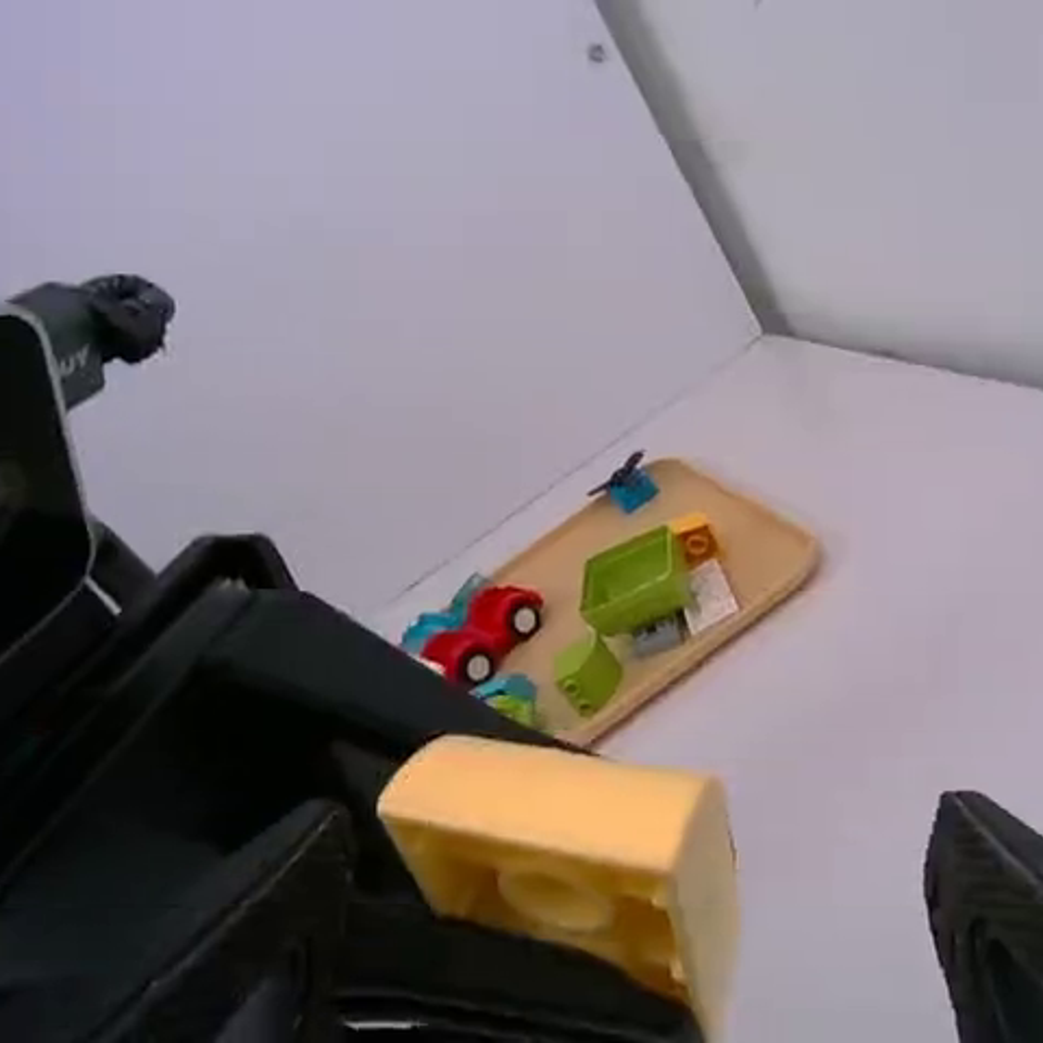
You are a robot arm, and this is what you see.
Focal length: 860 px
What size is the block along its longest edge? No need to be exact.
41 mm
